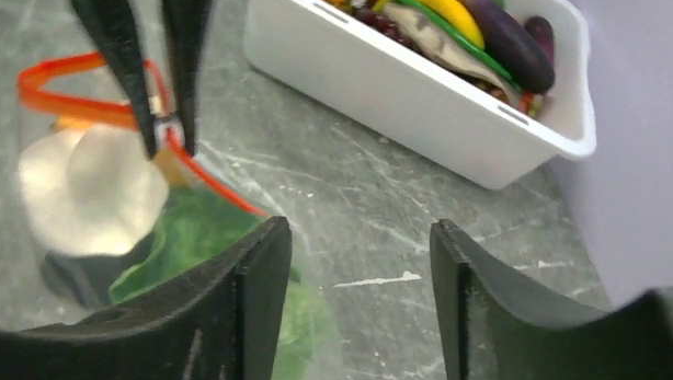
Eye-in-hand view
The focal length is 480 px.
Q: What's the range from the camera to the spot at pixel (366, 338)?
A: 0.454 m
Q: Tell me: the spot at pixel (570, 83) or the spot at pixel (503, 361), which is nearer the camera?
A: The spot at pixel (503, 361)
Q: Which one is farther, camera-wise: the spot at pixel (181, 130) or the spot at pixel (339, 255)?
A: The spot at pixel (339, 255)
Q: What is the depth value of the spot at pixel (653, 122)?
A: 0.547 m
